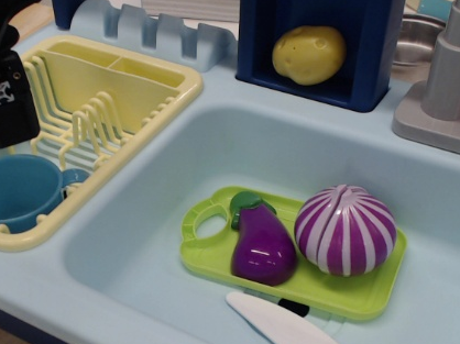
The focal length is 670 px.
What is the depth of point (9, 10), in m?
0.316
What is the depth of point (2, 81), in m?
0.307
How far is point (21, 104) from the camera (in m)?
0.337
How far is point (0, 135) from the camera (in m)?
0.344
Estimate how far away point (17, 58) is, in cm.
31.4
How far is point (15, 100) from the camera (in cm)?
32.5
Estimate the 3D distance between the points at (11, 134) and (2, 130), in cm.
0.5
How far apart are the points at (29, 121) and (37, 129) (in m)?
0.006
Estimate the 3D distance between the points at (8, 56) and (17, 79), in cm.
1.1
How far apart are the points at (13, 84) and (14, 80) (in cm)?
0.2
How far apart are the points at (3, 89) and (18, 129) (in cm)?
3.8
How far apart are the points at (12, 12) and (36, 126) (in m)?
0.056
